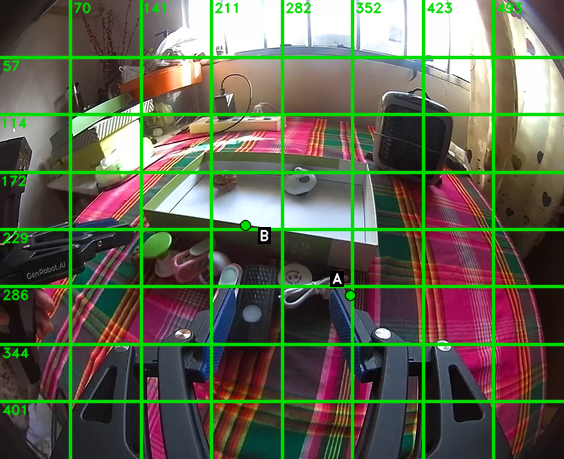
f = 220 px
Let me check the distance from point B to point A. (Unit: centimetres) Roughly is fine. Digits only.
11
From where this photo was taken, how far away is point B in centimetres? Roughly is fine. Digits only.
18
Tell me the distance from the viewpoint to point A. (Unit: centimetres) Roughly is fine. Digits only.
17
